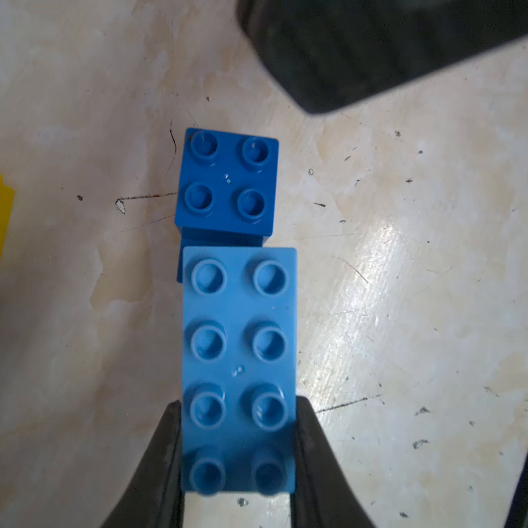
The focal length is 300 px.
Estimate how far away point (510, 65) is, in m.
0.17
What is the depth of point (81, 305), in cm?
14.3
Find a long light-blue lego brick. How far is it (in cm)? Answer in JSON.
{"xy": [240, 288], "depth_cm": 7.9}
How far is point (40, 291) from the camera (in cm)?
14.3
